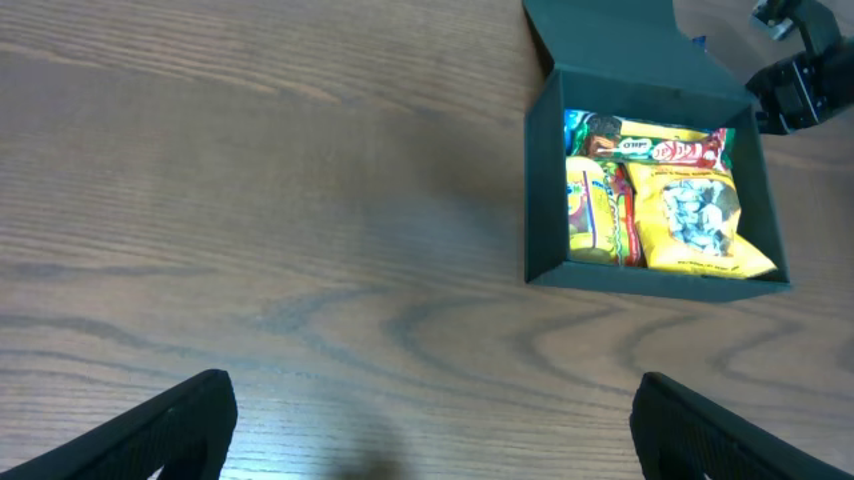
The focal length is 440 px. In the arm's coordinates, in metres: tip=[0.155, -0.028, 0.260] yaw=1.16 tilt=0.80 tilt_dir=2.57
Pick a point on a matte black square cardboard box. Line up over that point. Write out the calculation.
Matte black square cardboard box: pixel (633, 72)
Spot straight below the gripper: (372, 390)
Offset right in the image ~ 0.227 m
Offset up in the image ~ 0.285 m
Image right, in the arm's axes = (cos(yaw), sin(yaw)) = (cos(1.16), sin(1.16)) = (0.399, 0.917)
Image up, in the arm's axes = (-sin(yaw), cos(yaw)) = (-0.917, 0.399)
Move = offset right * image right + offset up * image up = 0.227 * (0.399, 0.917) + 0.285 * (-0.917, 0.399) = (-0.171, 0.322) m
New position = tip + move = (0.155, -0.028) + (-0.171, 0.322) = (-0.016, 0.294) m
Length of the move = sqrt((-0.171)**2 + 0.322**2) = 0.365 m
Lined up to begin with (within 0.02 m)? 0.365 >= 0.02, so no
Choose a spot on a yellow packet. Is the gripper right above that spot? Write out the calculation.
Yellow packet: pixel (686, 199)
Spot straight below the gripper: (372, 390)
Offset right in the image ~ 0.265 m
Offset up in the image ~ 0.161 m
Image right, in the arm's axes = (cos(yaw), sin(yaw)) = (cos(1.16), sin(1.16)) = (0.399, 0.917)
Image up, in the arm's axes = (-sin(yaw), cos(yaw)) = (-0.917, 0.399)
Move = offset right * image right + offset up * image up = 0.265 * (0.399, 0.917) + 0.161 * (-0.917, 0.399) = (-0.042, 0.307) m
New position = tip + move = (0.155, -0.028) + (-0.042, 0.307) = (0.113, 0.279) m
Length of the move = sqrt((-0.042)**2 + 0.307**2) = 0.310 m
Lined up (within 0.02 m)? 0.310 >= 0.02, so no
